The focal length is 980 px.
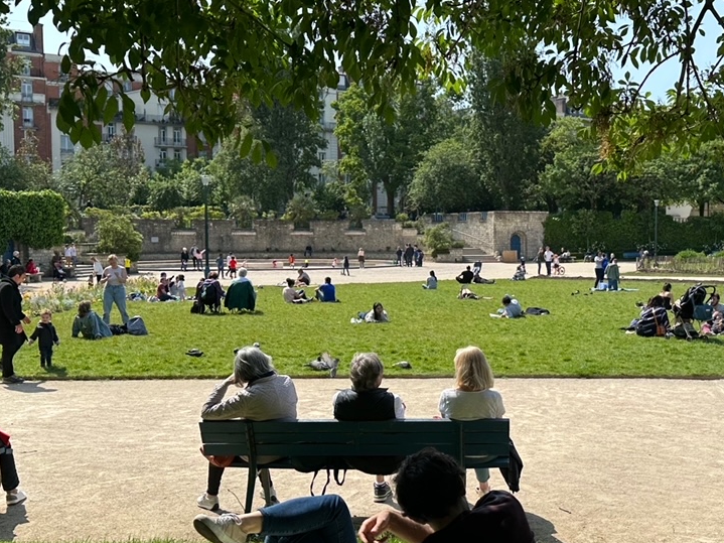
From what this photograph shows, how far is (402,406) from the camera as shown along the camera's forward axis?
711cm

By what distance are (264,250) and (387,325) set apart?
47342 mm

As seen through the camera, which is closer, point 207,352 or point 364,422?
point 364,422

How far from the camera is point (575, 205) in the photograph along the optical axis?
63682mm

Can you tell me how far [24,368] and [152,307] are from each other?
11.8 meters

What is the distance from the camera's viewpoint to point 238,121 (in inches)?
225

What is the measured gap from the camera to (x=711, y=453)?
28.1 ft

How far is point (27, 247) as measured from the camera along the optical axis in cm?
4774

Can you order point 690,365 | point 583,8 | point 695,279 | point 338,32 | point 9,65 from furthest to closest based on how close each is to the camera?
1. point 9,65
2. point 695,279
3. point 690,365
4. point 583,8
5. point 338,32

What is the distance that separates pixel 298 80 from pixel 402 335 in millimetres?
14169

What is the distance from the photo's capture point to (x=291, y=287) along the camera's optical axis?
28.3 metres

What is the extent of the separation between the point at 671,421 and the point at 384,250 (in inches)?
2258

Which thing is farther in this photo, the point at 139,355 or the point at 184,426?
the point at 139,355

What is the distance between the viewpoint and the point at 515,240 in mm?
63236

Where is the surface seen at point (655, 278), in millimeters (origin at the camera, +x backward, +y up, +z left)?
(-39416, -291, -12110)

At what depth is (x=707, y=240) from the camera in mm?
59706

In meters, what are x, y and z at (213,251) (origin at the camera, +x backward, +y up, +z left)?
(-67.41, 1.36, 9.90)

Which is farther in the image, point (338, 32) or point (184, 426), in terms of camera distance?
point (184, 426)

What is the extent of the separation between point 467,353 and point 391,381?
251 inches

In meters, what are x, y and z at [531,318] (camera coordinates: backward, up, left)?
(-22.23, -1.09, -3.90)

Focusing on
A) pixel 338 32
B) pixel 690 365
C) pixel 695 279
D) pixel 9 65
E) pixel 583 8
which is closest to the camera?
pixel 338 32

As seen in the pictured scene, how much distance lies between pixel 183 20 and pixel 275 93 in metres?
1.08

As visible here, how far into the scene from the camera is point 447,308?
993 inches
